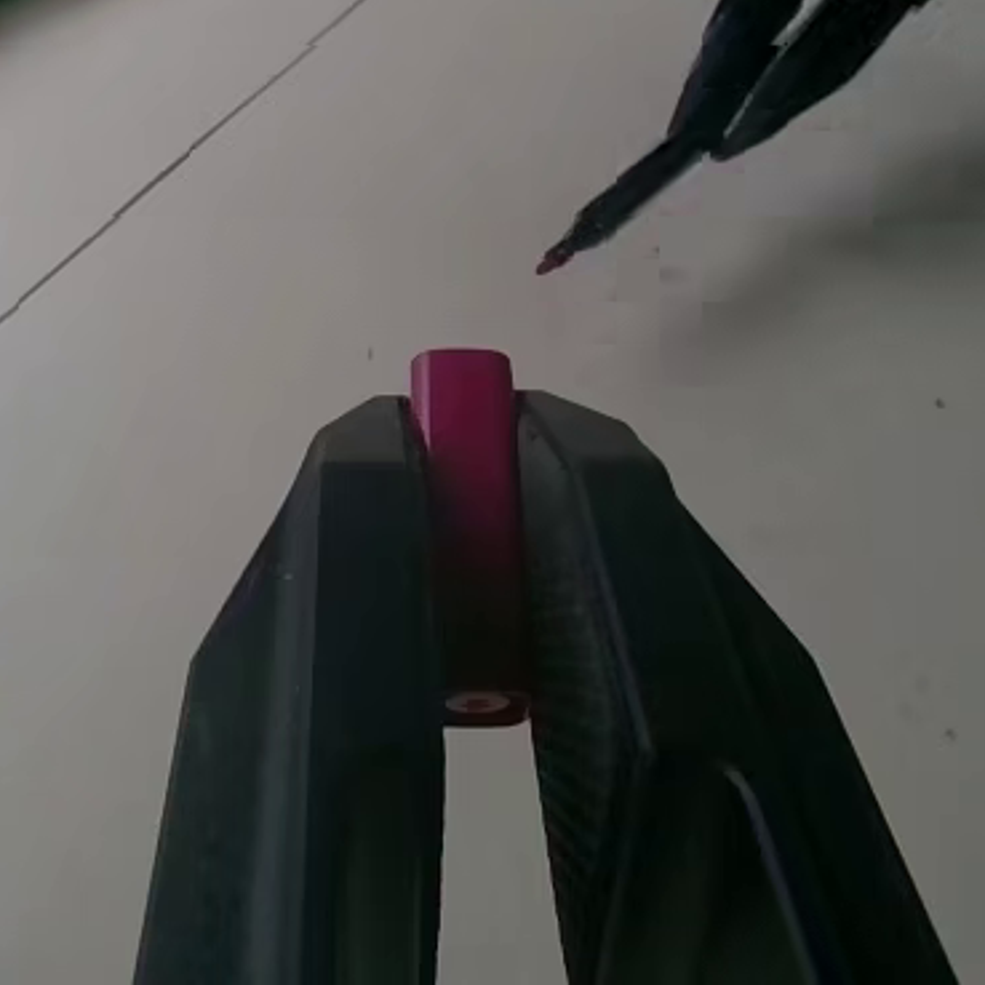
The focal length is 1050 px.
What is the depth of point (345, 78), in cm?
36.3
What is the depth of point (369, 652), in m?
0.063
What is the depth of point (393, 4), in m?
0.408
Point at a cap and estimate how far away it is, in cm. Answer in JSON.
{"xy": [460, 457], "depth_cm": 8.8}
